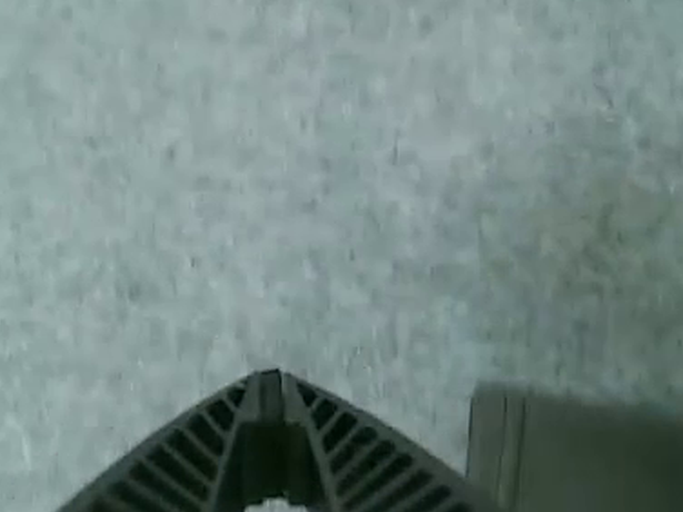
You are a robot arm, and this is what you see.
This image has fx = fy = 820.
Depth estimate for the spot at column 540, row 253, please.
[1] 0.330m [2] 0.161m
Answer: [1] 0.330m
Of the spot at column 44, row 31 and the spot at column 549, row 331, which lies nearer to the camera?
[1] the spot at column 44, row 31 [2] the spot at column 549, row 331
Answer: [2] the spot at column 549, row 331
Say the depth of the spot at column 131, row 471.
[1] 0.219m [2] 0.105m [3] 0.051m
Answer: [2] 0.105m
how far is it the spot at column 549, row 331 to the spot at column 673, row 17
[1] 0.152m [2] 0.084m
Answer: [1] 0.152m
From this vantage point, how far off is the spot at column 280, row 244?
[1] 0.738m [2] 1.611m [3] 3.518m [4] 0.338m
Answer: [4] 0.338m
